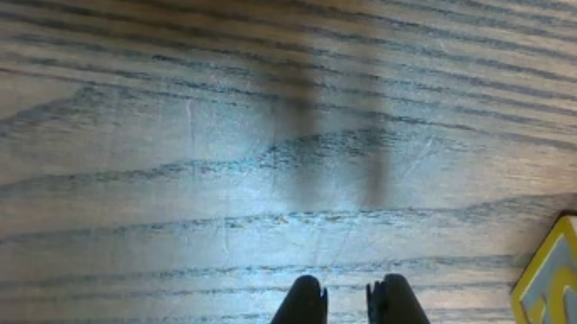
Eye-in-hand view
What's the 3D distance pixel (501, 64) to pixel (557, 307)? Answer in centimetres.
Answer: 5.0 cm
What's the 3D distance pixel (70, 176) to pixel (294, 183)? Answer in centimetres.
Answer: 4.0 cm
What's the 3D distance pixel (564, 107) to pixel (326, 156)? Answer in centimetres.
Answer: 4.2 cm
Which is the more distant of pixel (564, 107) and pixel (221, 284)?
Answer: pixel (221, 284)
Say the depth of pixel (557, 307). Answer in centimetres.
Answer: 10.2 cm
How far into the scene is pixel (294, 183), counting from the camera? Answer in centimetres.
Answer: 10.2 cm
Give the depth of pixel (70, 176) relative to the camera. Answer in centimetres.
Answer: 10.3 cm
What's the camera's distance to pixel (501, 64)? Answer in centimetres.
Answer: 8.4 cm
